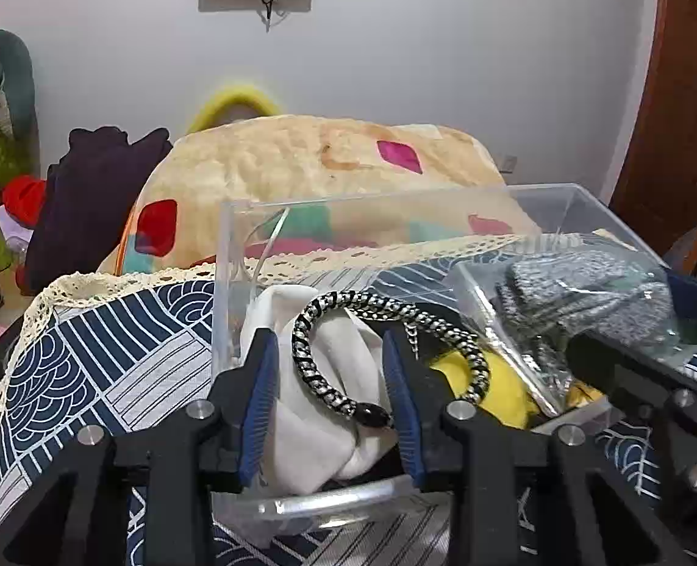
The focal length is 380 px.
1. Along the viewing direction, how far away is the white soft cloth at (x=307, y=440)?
approximately 11.7 centimetres
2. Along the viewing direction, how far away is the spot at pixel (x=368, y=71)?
approximately 129.8 centimetres
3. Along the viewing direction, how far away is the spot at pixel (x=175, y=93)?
approximately 118.7 centimetres
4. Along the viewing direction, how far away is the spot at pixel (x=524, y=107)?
approximately 151.2 centimetres
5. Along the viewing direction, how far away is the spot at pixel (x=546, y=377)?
approximately 13.1 centimetres
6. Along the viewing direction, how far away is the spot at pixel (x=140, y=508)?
approximately 13.6 centimetres
